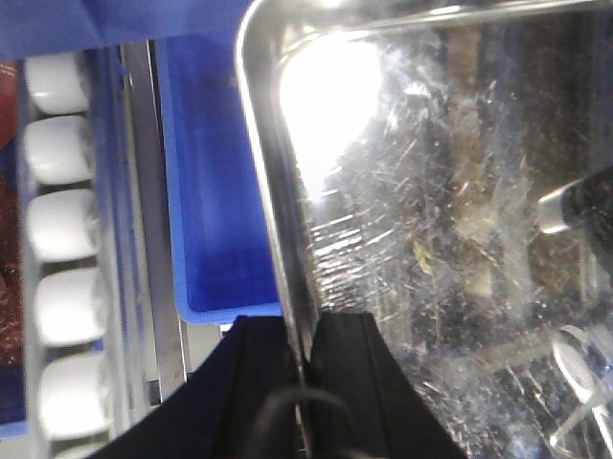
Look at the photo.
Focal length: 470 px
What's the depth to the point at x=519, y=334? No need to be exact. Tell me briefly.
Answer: Close to 7 inches.
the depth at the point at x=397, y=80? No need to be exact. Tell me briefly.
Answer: Estimated at 6 inches.
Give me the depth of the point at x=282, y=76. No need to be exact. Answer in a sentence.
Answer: I'd say 6 inches.
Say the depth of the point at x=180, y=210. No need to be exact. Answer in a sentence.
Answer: It's 11 inches away.
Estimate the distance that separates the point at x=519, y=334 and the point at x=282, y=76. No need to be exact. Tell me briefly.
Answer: roughly 5 inches
